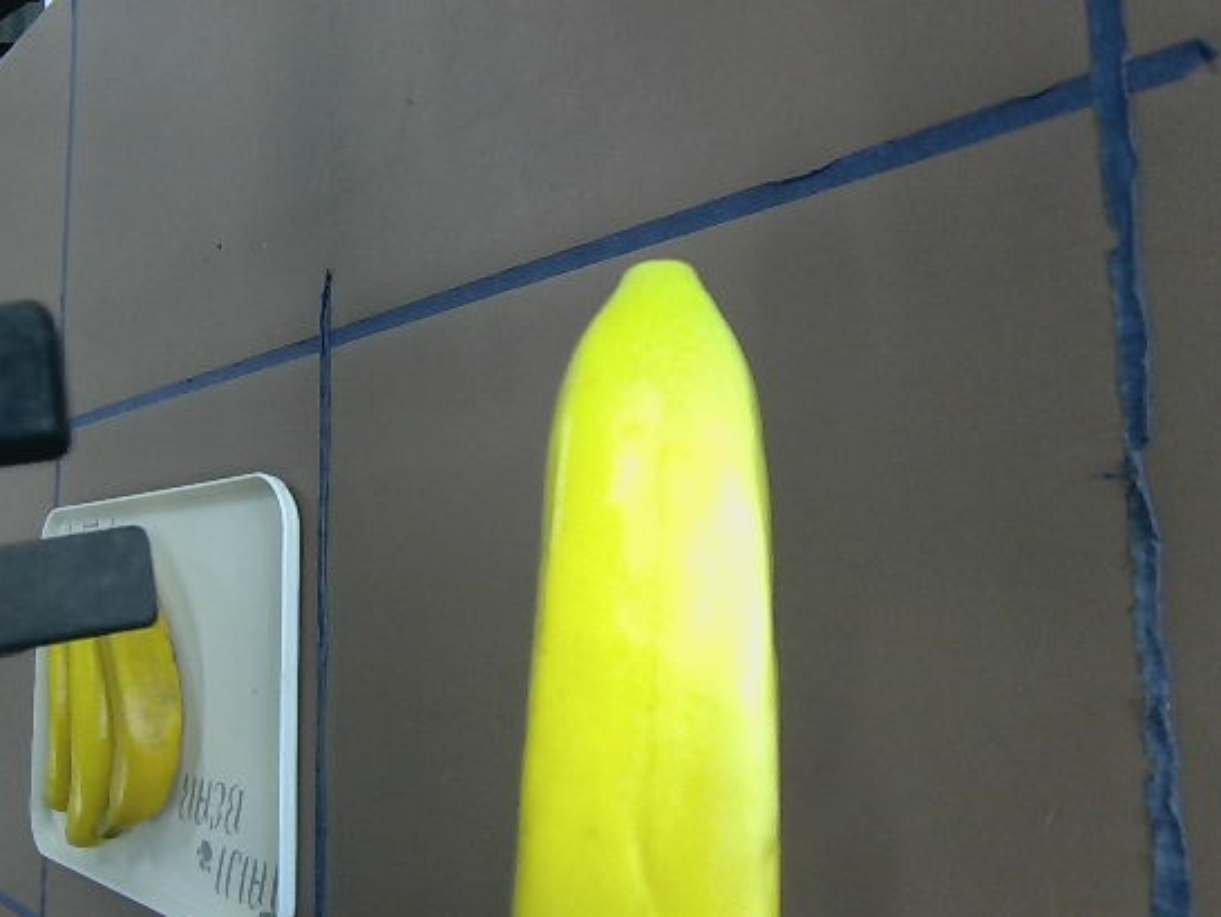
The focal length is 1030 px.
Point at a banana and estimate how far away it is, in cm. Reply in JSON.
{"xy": [647, 868], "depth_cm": 11.4}
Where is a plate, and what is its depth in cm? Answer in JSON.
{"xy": [209, 864], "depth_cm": 62.7}
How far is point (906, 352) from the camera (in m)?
0.329
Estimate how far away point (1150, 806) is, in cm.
27.2
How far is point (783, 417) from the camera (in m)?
0.360
